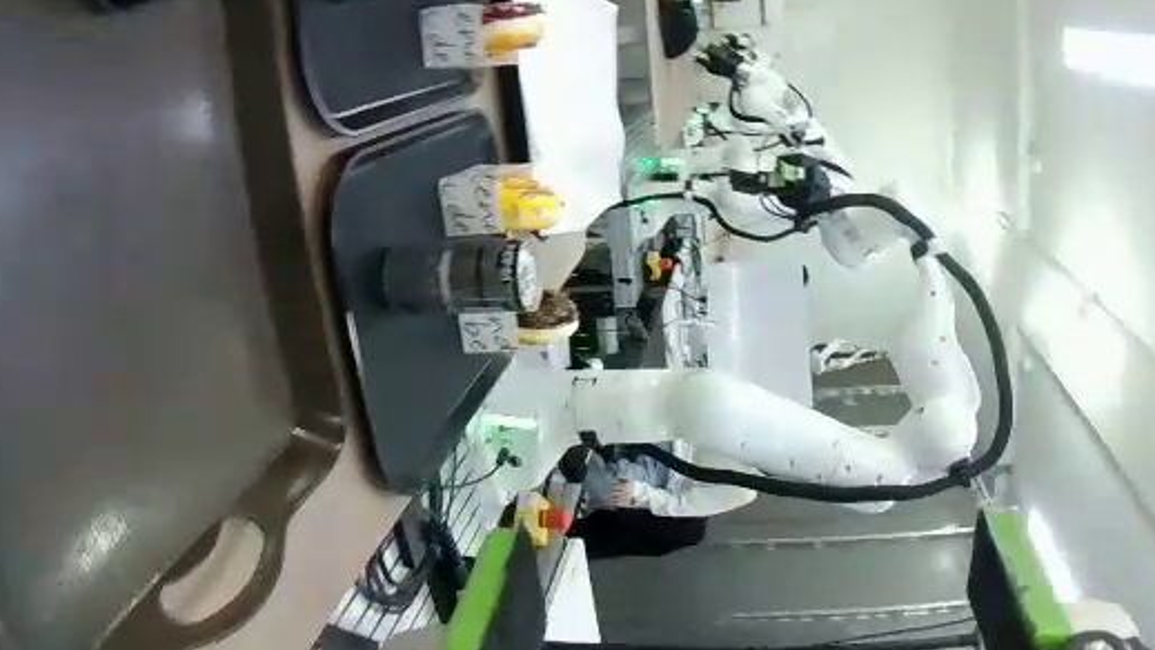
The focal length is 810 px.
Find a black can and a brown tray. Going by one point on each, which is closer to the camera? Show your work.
Black can: pixel (461, 274), depth ≈ 53.7 cm
Brown tray: pixel (165, 399), depth ≈ 32.4 cm
Depths: 32.4 < 53.7
Closer: brown tray
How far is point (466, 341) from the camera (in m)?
0.724
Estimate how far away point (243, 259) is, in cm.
39.5
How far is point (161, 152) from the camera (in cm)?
32.6
